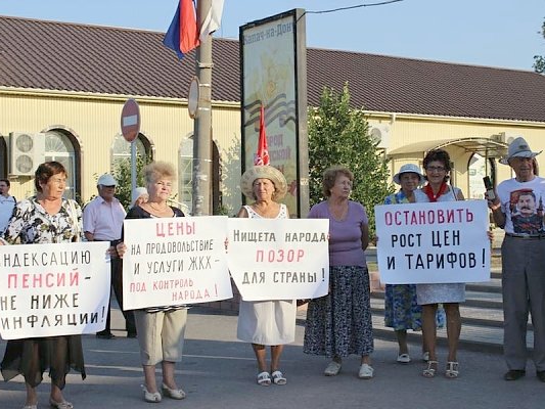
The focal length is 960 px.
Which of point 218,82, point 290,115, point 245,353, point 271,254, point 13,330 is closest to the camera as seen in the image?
point 13,330

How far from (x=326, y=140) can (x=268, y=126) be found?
36.7 ft

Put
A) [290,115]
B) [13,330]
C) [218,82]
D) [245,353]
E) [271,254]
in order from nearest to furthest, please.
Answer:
1. [13,330]
2. [271,254]
3. [245,353]
4. [290,115]
5. [218,82]

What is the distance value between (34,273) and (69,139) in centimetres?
2067

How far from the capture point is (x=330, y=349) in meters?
8.83

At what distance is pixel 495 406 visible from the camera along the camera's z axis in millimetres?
7548

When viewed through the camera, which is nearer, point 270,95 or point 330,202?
point 330,202

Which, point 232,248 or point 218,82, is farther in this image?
point 218,82

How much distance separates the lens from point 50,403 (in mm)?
7710

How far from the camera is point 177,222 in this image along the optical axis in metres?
8.21

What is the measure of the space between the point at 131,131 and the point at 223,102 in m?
15.4

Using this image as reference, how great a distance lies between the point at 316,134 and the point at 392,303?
17383mm

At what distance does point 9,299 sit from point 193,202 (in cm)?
585

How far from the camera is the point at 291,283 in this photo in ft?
28.7

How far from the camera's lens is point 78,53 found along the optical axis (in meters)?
30.9

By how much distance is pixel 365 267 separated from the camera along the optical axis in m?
9.01

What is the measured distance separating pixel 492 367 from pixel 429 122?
2563 cm

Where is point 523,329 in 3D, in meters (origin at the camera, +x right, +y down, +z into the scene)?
(2.23, 1.12, 8.53)

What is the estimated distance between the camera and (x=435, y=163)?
8.83 meters

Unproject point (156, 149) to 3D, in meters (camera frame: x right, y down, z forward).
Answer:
(-3.45, -1.63, 28.49)

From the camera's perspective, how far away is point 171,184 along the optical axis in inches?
318

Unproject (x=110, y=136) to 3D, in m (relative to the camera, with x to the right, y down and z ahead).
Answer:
(-4.73, -1.99, 27.94)

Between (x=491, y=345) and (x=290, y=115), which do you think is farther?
(x=290, y=115)
